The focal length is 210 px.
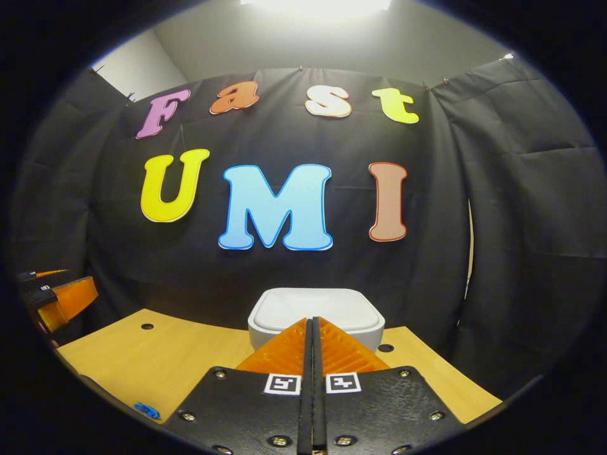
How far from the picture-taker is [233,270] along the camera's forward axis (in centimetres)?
62.2

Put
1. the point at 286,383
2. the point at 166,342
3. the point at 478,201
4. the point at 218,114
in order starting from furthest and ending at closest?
the point at 218,114
the point at 478,201
the point at 166,342
the point at 286,383

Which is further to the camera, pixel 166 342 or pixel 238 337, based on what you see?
pixel 238 337

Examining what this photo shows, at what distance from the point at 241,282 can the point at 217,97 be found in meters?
0.89

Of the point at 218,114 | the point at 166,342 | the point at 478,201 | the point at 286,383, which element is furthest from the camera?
the point at 218,114

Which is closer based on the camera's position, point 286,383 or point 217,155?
point 286,383

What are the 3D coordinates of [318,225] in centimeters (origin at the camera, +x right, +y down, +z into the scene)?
(4.8, -0.8, 61.8)

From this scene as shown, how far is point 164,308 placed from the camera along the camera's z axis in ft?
2.02

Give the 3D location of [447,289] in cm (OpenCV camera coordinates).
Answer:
(58.6, 28.2, 62.5)

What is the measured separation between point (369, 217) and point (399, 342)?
0.51 metres

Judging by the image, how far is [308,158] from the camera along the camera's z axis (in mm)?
642

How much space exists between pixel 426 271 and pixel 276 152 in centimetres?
73.7

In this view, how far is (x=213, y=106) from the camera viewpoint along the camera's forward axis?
653mm

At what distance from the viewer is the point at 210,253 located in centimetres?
62.1

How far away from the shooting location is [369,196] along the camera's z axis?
643 mm

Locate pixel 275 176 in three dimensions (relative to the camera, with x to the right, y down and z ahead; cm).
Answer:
(-9.3, -18.9, 63.4)

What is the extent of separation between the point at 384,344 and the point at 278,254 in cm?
50.4

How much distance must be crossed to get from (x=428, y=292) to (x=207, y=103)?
51.20 inches

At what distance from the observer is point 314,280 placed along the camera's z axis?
2.065ft

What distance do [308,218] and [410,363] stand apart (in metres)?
0.60

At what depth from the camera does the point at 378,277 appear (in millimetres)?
649

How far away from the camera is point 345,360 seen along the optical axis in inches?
3.32

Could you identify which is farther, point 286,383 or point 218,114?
point 218,114
